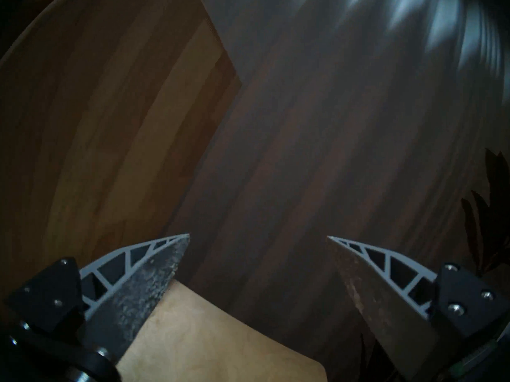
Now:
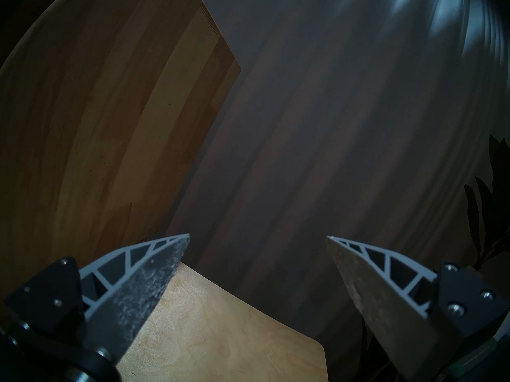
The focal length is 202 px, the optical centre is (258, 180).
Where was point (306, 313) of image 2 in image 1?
[304, 331]
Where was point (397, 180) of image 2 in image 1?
[394, 195]
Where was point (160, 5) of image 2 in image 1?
[164, 13]
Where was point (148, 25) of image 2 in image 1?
[151, 33]
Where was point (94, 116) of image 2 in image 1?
[90, 127]
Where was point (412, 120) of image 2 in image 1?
[408, 136]
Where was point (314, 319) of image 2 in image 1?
[312, 337]
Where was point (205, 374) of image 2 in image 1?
out of view
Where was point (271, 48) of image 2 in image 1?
[270, 64]
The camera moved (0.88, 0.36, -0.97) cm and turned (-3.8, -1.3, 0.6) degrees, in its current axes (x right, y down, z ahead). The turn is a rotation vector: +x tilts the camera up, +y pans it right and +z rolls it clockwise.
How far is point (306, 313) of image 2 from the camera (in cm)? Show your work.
In image 1: (304, 331)
Lens distortion: too large to triangulate
Depth by eye ~ 90.5 cm
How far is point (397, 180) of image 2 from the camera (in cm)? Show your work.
In image 1: (394, 195)
Lens distortion: too large to triangulate
Depth by eye ~ 81.6 cm
